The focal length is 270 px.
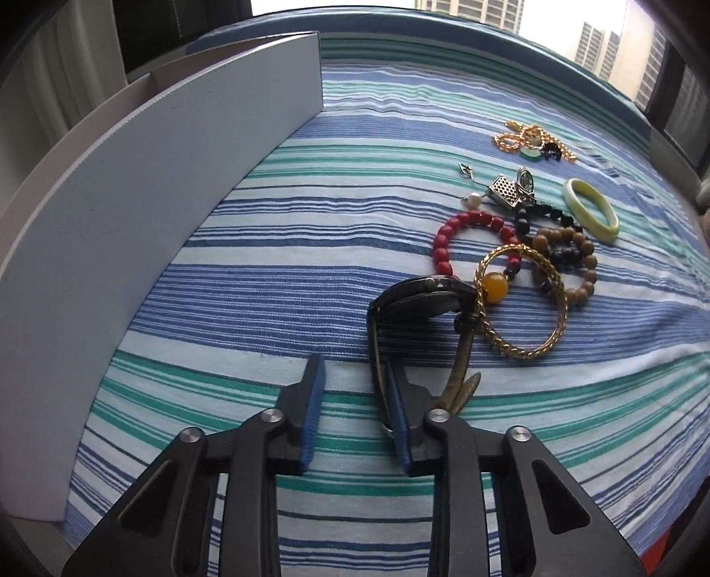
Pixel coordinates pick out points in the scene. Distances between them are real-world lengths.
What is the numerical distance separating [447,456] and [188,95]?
202mm

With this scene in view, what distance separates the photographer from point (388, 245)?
15.8cm

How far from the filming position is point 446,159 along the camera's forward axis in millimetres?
207

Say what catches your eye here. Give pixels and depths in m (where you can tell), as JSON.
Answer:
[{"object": "green bangle", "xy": [592, 208]}, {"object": "grey open box", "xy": [132, 200], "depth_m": 0.105}, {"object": "pearl", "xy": [475, 202], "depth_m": 0.175}, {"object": "black wristwatch", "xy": [416, 298], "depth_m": 0.110}, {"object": "gold chain bracelet", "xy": [523, 306]}, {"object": "red bead bracelet", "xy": [457, 235]}]

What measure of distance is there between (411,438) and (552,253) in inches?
6.28

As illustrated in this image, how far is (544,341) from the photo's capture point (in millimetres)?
128

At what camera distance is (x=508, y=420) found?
0.108m

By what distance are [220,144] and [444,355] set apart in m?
0.189

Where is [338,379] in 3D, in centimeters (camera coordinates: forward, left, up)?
(12.1, 0.6, -3.9)

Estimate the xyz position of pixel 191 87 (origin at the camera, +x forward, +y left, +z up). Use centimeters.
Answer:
(10.2, 9.2, 11.8)

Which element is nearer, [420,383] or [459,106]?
[420,383]

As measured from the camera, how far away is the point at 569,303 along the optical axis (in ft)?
0.446

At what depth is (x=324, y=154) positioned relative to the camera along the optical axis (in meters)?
0.207

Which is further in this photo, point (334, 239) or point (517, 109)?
point (517, 109)

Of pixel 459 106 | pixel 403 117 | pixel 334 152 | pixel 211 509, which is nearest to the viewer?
pixel 211 509

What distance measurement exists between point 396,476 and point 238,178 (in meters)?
0.217

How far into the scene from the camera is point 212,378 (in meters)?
0.119

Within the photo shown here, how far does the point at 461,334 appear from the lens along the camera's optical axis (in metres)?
0.125
